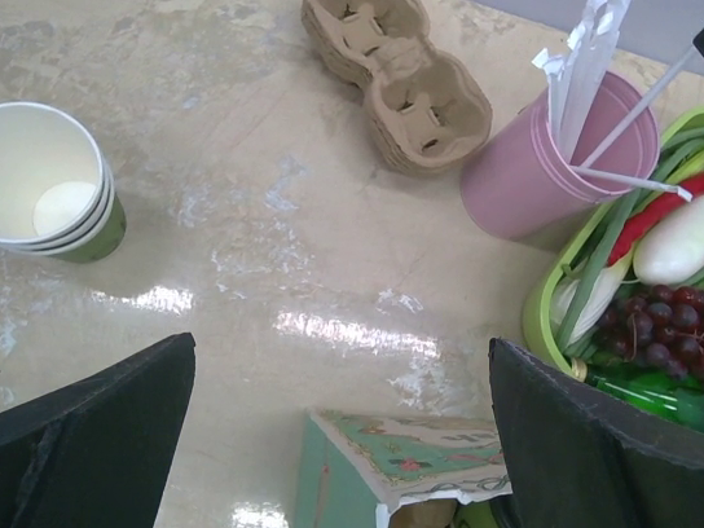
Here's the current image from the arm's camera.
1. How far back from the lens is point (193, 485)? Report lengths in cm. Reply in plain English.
Point (193, 485) is at a depth of 42.2 centimetres.
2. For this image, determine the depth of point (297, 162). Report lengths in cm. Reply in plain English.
Point (297, 162) is at a depth of 49.1 centimetres.
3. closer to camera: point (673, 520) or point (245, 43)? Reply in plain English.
Between point (673, 520) and point (245, 43), the one that comes first in depth is point (673, 520).
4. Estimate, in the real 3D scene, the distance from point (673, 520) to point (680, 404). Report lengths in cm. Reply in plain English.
Taking depth into account, point (673, 520) and point (680, 404) are 49.6 centimetres apart.
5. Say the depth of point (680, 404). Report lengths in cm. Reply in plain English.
Point (680, 404) has a depth from the camera of 46.2 centimetres.
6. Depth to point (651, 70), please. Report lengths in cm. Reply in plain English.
From the viewpoint of this photo, point (651, 70) is 60.5 centimetres away.
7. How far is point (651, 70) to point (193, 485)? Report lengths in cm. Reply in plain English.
The distance separating point (651, 70) and point (193, 485) is roughly 68.2 centimetres.
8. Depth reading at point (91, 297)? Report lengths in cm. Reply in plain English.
The camera depth at point (91, 297) is 43.2 centimetres.
